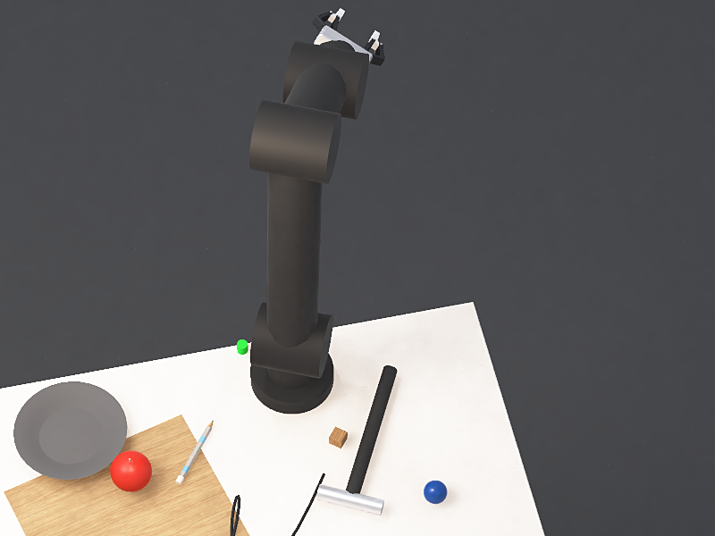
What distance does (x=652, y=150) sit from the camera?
5.559m

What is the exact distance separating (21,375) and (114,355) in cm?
20.4

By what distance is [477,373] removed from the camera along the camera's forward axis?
415.2 cm

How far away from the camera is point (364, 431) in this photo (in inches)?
159.89

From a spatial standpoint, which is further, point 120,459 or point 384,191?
point 384,191

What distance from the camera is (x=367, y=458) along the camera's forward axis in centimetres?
403.0

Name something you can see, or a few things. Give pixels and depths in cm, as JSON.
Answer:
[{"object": "block", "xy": [338, 437], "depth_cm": 405.0}, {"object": "hammer", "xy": [364, 455], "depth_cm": 402.9}]

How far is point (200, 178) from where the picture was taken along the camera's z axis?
549.1 cm

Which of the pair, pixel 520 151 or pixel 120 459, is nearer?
pixel 120 459

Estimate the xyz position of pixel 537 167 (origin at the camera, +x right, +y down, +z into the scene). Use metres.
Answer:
(0.413, -0.230, 5.525)

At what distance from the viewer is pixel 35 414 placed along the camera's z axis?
160.49 inches

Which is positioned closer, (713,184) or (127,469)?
(127,469)

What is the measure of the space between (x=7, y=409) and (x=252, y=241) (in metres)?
1.382

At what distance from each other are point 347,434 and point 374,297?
1.273 meters

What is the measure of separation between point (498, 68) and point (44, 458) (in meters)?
2.022

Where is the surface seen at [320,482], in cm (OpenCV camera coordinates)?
(-6.2, 35.8, 402.1)

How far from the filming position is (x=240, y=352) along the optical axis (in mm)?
4159

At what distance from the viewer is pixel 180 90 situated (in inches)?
221.69
